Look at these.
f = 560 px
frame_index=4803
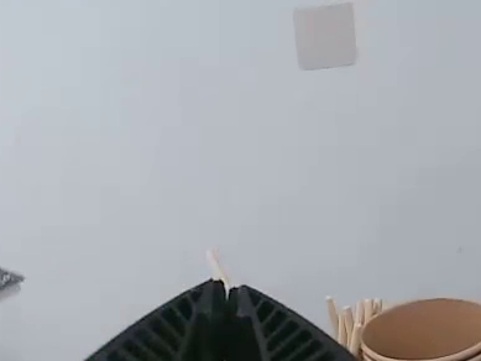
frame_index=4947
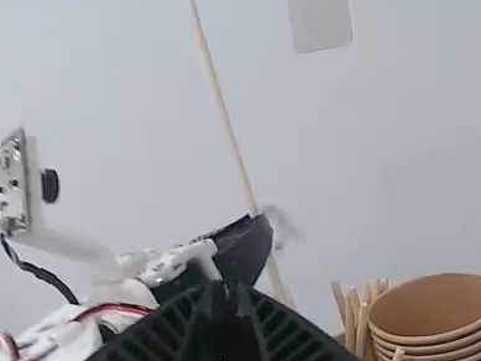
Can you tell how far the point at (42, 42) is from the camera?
56.7 cm

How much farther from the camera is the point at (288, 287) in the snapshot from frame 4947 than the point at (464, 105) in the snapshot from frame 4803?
8.8 cm

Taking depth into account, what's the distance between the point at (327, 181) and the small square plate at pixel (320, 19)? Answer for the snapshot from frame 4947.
15.6 cm

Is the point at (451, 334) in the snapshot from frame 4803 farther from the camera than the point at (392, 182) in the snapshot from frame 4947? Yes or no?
No

